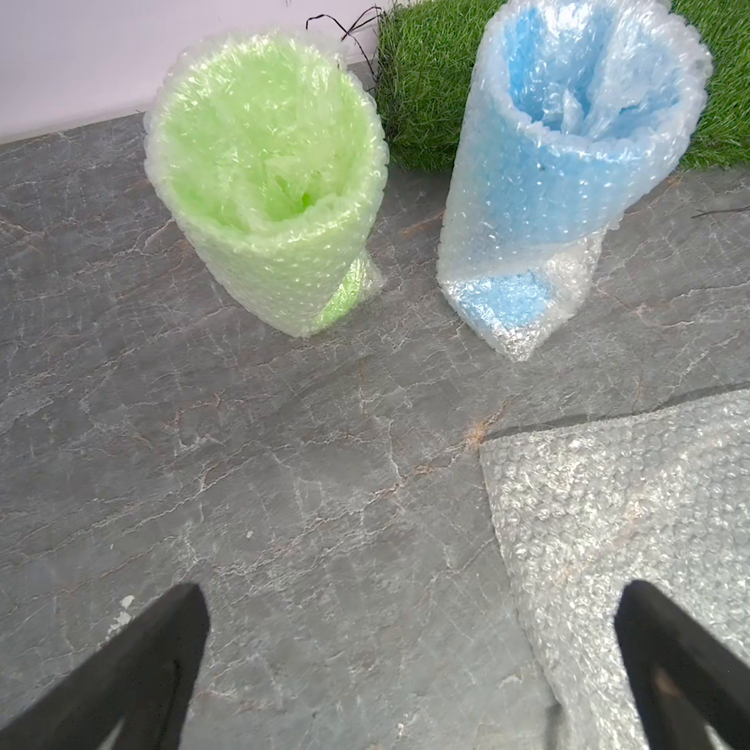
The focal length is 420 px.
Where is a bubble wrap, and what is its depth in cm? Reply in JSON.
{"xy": [585, 100], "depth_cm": 19.1}
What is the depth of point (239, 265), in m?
0.176
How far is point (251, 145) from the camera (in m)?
0.188
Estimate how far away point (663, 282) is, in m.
0.331
